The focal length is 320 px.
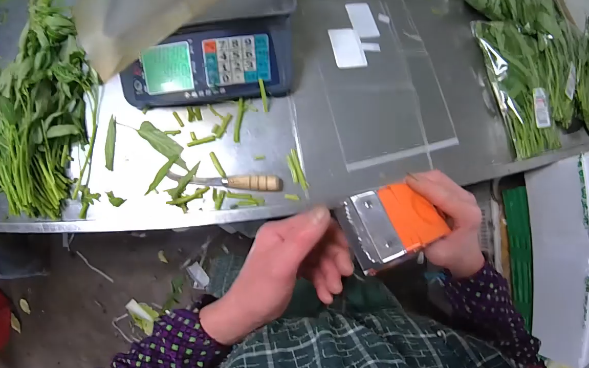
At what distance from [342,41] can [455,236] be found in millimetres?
463

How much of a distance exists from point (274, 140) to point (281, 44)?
169 mm

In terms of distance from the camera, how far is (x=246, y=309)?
0.786ft

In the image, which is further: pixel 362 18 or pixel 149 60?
pixel 362 18

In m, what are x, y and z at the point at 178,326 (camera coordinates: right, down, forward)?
(-0.106, 0.136, 0.257)

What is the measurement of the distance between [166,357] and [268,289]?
14.3cm

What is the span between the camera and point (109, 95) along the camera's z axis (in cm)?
54.2

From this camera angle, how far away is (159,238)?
1307 millimetres

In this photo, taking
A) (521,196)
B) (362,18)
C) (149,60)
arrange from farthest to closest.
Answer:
(521,196), (362,18), (149,60)

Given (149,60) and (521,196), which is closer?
(149,60)

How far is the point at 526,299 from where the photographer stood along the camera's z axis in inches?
29.61

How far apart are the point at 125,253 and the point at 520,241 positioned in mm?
1542

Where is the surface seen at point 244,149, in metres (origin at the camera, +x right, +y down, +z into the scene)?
(-0.087, -0.061, 0.549)

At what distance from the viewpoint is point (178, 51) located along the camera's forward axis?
48.2 centimetres

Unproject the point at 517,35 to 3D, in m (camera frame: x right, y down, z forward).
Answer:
(0.566, -0.351, 0.573)

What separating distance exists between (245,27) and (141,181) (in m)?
0.328

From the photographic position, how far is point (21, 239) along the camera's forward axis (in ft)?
3.856

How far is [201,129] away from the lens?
54.7cm

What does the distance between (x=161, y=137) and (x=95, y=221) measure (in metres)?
0.208

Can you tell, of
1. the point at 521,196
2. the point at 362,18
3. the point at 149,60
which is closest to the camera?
the point at 149,60

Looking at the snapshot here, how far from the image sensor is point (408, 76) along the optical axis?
0.581 metres

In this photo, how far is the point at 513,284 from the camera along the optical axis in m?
0.814
